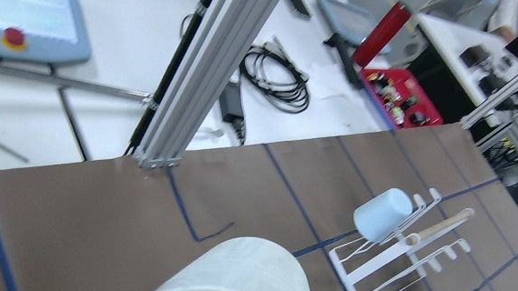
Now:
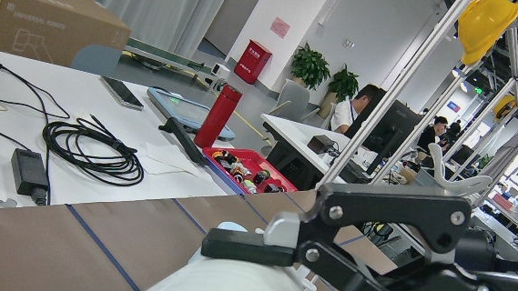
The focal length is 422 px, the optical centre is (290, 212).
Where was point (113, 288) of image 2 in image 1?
[296, 223]
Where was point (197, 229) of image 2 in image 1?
[355, 170]
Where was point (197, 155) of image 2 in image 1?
[354, 76]
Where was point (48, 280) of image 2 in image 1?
[257, 213]
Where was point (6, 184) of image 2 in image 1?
[215, 112]
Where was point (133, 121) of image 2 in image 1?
[301, 36]
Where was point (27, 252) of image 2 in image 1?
[243, 188]
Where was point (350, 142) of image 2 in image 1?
[513, 82]
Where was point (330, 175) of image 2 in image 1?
[481, 112]
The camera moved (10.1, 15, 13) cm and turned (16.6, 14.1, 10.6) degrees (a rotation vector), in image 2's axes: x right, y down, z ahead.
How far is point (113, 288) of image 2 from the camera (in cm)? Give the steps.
Match in image 1: (296, 223)
Lens distortion: small
Without the rotation = (296, 223) rotated by (-16.6, -14.1, -10.6) degrees = (202, 361)
Disparity in x = 202 − 113 = 89 px
Pixels from centre = 202 − 290 = -88 px
Depth = (focal length × move right − pixels from centre × move ahead) ÷ disparity = (422 × 10.1 − (-88) × 13) ÷ 89 = (4262.2 − (-1144)) ÷ 89 = 5406.2 ÷ 89 = 60.7 cm
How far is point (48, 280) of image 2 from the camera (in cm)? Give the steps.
Match in image 1: (257, 213)
Lens distortion: small
Without the rotation = (257, 213) rotated by (-16.6, -14.1, -10.6) degrees = (157, 359)
Disparity in x = 157 − 48 = 109 px
Pixels from centre = 157 − 290 = -133 px
Depth = (focal length × move right − pixels from centre × move ahead) ÷ disparity = (422 × 10.1 − (-133) × 13) ÷ 109 = (4262.2 − (-1729)) ÷ 109 = 5991.2 ÷ 109 = 55.0 cm
